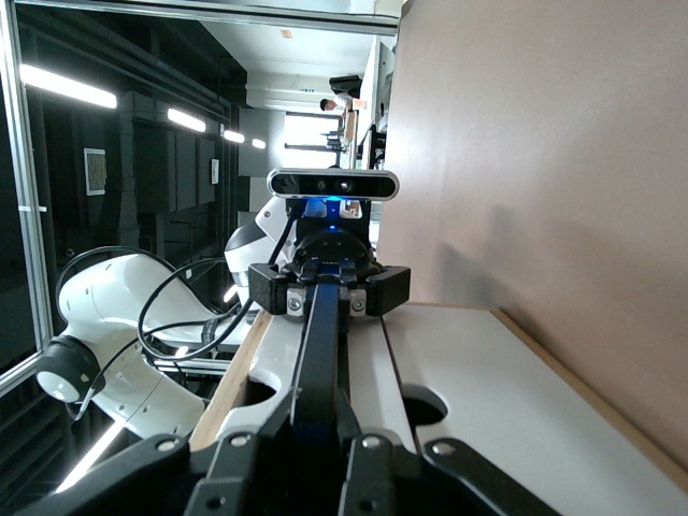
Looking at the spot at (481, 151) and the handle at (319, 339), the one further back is the spot at (481, 151).
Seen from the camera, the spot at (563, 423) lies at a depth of 19.0 centimetres.
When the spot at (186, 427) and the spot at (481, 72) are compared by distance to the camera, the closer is the spot at (481, 72).
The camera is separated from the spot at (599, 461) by 16.9 centimetres.
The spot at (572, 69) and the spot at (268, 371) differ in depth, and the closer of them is the spot at (268, 371).
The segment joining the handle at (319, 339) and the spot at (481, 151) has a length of 35.7 centimetres.
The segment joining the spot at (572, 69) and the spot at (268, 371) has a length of 28.1 centimetres.
